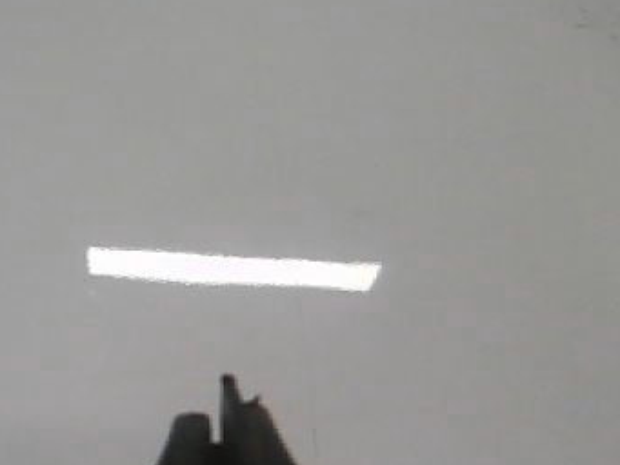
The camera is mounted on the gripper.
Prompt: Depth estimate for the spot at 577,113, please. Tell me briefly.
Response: The estimated depth of the spot at 577,113 from the camera is 15.6 inches.

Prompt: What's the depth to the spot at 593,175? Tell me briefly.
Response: Seen from the camera, the spot at 593,175 lies at a depth of 15.6 inches.

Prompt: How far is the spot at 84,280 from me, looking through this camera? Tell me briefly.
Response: Measured from the camera, the spot at 84,280 is 14.1 inches away.

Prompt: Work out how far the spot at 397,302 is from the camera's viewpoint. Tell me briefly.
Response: The camera sees the spot at 397,302 at a depth of 14.8 inches.

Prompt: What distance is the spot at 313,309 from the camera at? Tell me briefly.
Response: The camera is separated from the spot at 313,309 by 14.6 inches.

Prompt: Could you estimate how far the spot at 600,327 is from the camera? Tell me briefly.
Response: From the viewpoint of this photo, the spot at 600,327 is 15.3 inches away.

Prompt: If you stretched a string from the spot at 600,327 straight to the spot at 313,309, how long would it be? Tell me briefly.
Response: As the crow flies, the spot at 600,327 to the spot at 313,309 is 4.7 inches.

